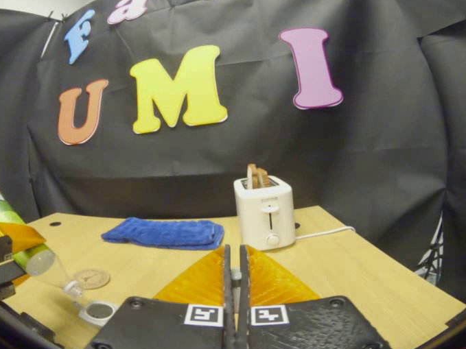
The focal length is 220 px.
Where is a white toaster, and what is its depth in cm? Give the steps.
Pixel: (264, 204)
Edge pixels: (237, 215), (293, 210)
Size in pixels = √((293 - 237)² + (215 - 210)²) = 56 px
Real size ≈ 11.9 cm
Distance from the camera = focal length × real size / size in pixels = 220 × 11.9 / 56 = 46.8 cm
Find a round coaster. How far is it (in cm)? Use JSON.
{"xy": [93, 278], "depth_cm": 30.6}
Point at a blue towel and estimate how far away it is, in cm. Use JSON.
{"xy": [191, 235], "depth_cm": 52.5}
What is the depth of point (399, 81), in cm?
52.3
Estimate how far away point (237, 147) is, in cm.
66.4
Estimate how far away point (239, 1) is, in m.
0.681
